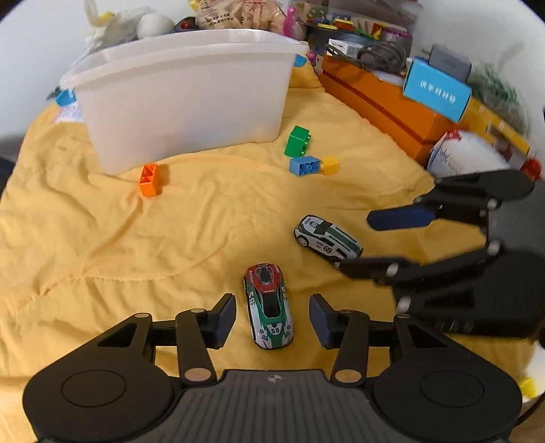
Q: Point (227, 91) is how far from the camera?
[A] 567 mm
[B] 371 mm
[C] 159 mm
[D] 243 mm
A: D
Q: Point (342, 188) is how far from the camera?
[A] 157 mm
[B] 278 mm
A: B
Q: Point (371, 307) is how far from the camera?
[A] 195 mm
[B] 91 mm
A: A
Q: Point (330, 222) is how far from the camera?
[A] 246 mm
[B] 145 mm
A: A
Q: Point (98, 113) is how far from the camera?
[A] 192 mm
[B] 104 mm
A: A
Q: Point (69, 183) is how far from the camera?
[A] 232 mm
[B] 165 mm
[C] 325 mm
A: A
